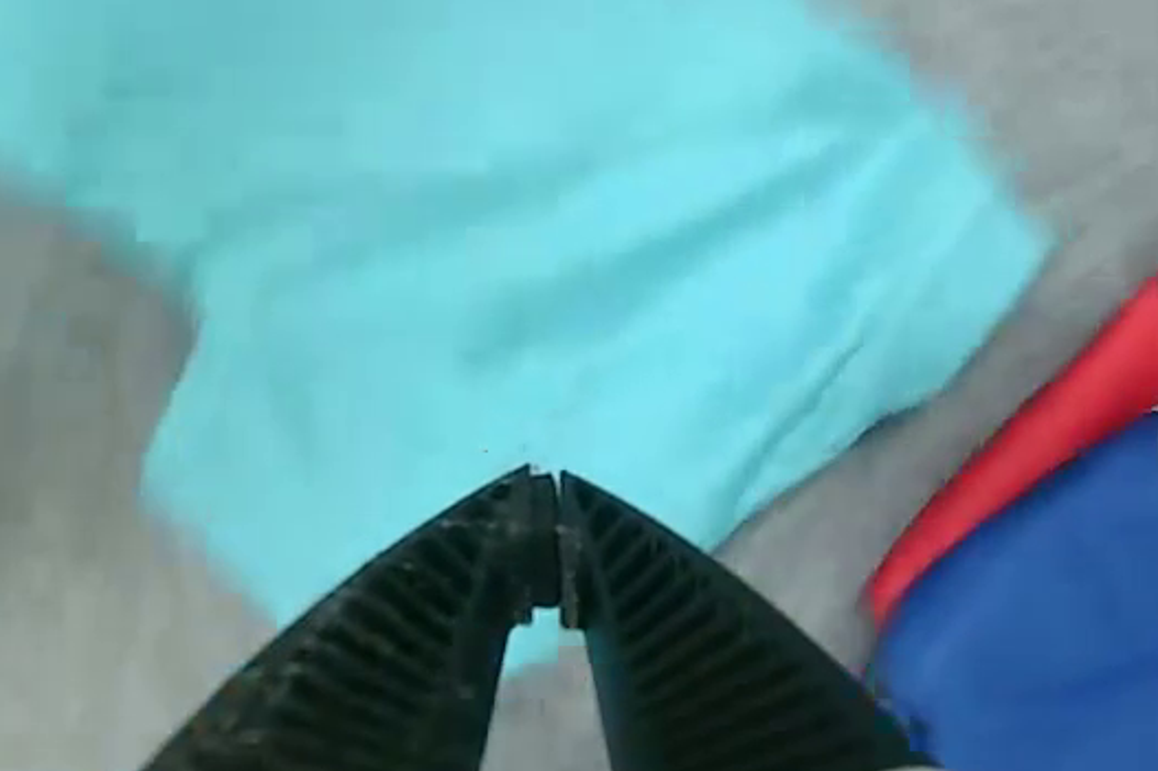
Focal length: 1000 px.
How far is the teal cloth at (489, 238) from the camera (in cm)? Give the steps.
Physical size ~ 23.3 cm
Endpoints: (110, 238), (1042, 238)
Size in the image = 1042 - 110 = 932 px
Distance from the camera = focal length * physical size / size in the image = 1000 * 23.3 / 932 = 25.0 cm
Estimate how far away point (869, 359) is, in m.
0.265
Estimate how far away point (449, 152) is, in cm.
24.1
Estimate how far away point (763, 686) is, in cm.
9.5
